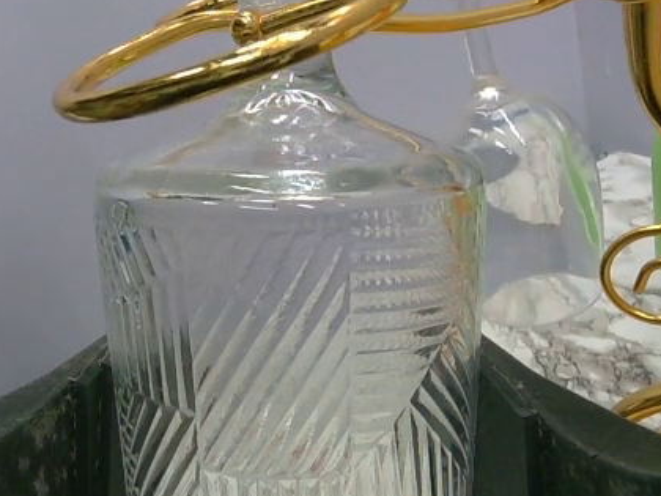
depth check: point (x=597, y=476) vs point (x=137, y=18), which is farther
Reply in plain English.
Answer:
As for point (x=597, y=476) and point (x=137, y=18), the farther away is point (x=137, y=18).
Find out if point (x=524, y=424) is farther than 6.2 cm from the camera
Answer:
Yes
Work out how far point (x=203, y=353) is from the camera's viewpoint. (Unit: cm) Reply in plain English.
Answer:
The estimated depth of point (x=203, y=353) from the camera is 8.7 cm.
